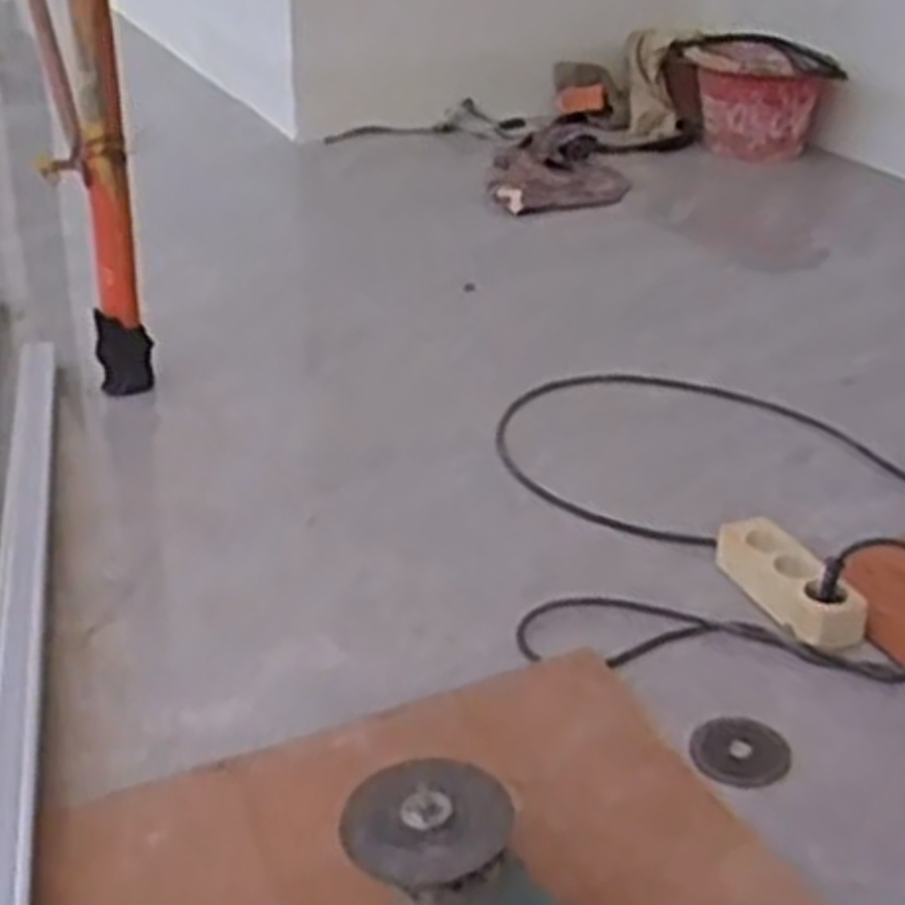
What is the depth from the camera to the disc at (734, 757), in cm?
96.6
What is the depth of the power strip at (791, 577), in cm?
113.5
